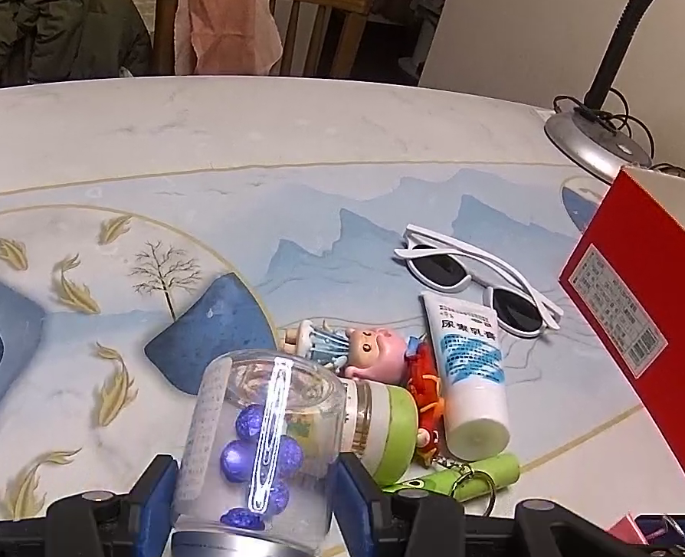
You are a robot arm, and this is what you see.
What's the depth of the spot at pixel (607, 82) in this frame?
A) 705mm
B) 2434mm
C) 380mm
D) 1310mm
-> A
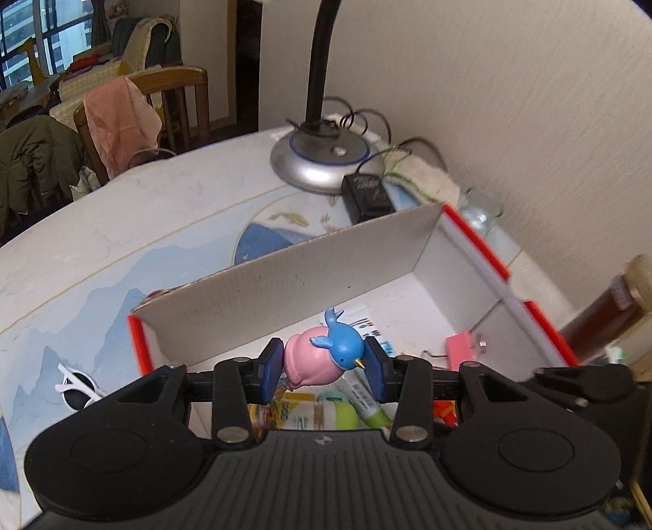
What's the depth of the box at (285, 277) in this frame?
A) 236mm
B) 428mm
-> A
